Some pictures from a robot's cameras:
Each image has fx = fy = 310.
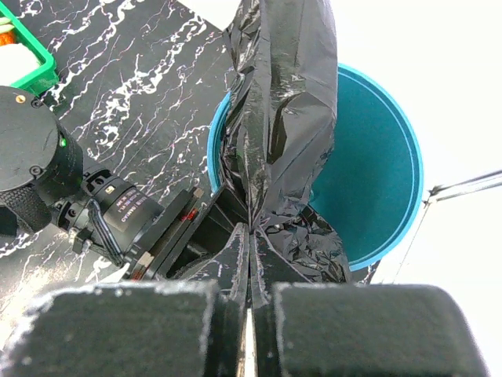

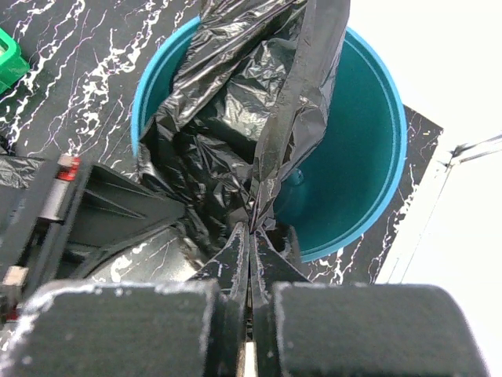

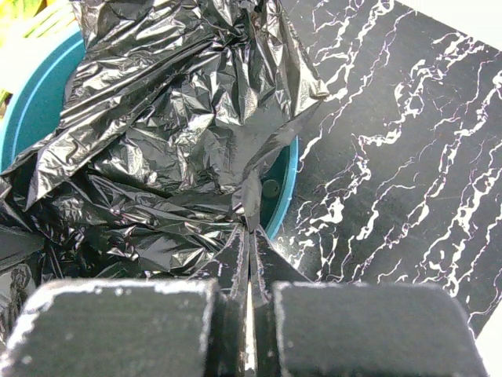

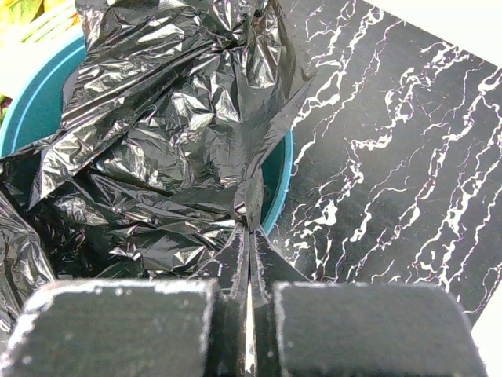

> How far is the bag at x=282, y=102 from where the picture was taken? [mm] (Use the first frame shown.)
Around 178 millimetres.
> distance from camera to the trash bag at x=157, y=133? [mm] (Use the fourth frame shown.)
Around 238 millimetres.
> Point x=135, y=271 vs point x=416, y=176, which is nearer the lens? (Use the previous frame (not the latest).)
Point x=135, y=271.
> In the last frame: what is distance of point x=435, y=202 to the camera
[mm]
Around 472 millimetres.
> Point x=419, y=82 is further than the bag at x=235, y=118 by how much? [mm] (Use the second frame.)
Around 285 millimetres.
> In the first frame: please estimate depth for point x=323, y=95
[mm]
Around 187 millimetres.
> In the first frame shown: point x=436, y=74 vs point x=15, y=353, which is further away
Point x=436, y=74.
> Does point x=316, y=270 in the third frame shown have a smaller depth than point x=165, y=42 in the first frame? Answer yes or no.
Yes.
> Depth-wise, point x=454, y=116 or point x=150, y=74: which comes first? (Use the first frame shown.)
Point x=454, y=116.
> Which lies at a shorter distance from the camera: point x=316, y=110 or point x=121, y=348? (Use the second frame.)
Point x=121, y=348.
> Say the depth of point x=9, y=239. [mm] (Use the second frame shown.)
Around 153 millimetres.
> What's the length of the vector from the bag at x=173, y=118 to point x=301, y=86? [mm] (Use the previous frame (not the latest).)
Around 101 millimetres.
